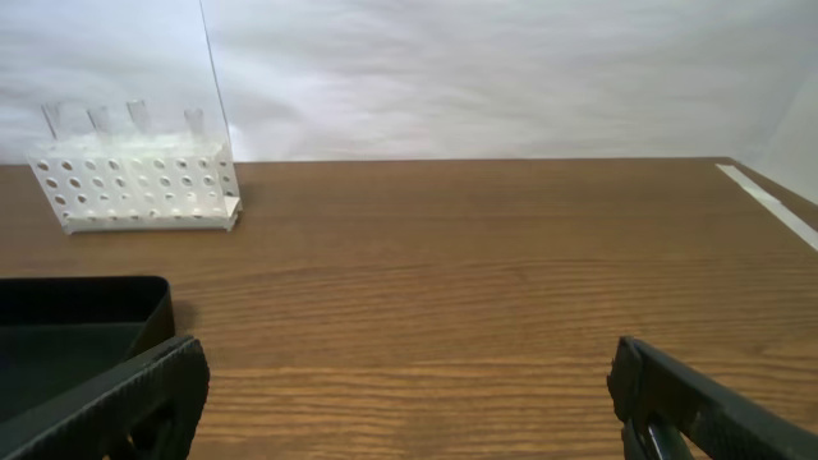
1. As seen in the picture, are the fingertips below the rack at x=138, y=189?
Yes.
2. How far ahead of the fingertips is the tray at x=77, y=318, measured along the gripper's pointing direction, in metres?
0.150 m.
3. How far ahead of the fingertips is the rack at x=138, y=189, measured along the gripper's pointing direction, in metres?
0.295 m.
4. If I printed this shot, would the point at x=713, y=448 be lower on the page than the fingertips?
Yes.
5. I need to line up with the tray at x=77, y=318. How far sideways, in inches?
Left 10.8 in.
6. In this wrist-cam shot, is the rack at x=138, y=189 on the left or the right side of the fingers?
Left.
